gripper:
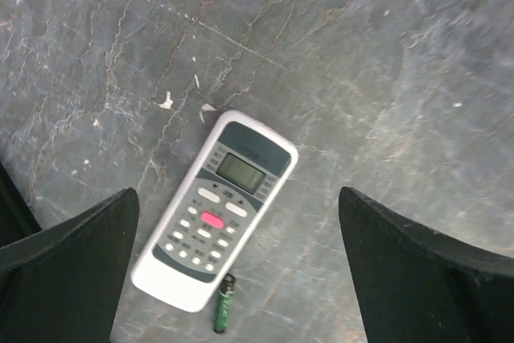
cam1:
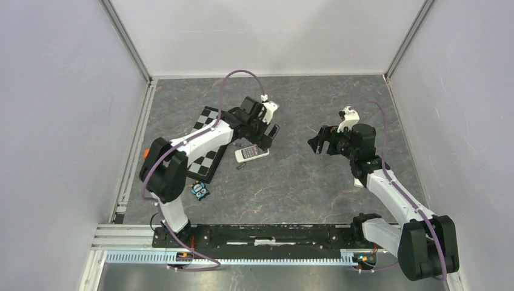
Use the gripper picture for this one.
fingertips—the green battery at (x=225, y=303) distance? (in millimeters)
130 mm

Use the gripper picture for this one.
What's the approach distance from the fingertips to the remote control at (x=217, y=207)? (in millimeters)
29 mm

